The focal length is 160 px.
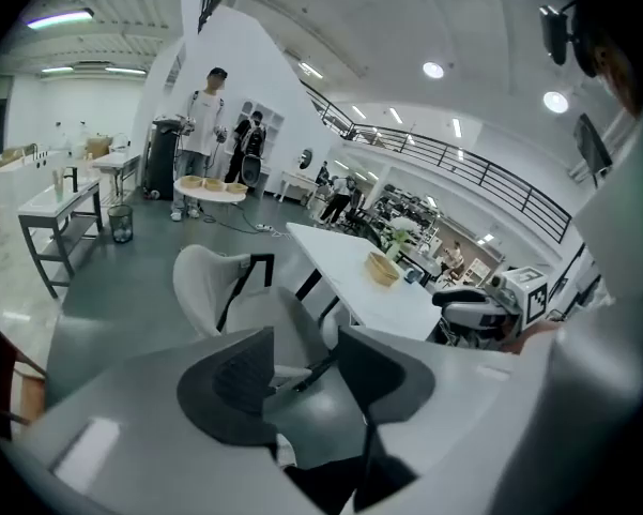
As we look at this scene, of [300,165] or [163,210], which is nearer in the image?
[163,210]

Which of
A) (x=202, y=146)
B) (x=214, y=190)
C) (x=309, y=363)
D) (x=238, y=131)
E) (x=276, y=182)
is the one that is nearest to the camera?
(x=309, y=363)

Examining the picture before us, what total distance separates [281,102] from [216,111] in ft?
7.07

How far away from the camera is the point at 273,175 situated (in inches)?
132.99

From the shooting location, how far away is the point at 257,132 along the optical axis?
1.89 m

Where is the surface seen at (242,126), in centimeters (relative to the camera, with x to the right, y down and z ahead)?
(-116.2, -195.3, 182.5)

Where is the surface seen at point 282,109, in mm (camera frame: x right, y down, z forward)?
(-757, -3060, 2541)

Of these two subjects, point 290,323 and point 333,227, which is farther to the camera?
point 333,227

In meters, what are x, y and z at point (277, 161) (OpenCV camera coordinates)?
(-0.978, -2.189, 3.229)

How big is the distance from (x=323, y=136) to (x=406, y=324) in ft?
14.97

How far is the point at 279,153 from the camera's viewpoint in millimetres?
3149

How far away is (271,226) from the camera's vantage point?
7.464 feet

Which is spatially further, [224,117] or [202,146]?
[224,117]

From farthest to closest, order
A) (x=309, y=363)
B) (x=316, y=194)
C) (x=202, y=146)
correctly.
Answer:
(x=316, y=194) > (x=202, y=146) > (x=309, y=363)

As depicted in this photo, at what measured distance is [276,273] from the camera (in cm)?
154.4

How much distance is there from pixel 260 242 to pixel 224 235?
432 millimetres

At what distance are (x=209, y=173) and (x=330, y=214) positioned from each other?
8.875 feet

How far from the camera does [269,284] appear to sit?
2.533 feet

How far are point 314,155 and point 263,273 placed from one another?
3.65 meters

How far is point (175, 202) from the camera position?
1361 millimetres

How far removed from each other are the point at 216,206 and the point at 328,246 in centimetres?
220.6

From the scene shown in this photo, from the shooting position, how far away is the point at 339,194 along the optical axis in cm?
333.3

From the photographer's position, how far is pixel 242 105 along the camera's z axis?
2.05 meters
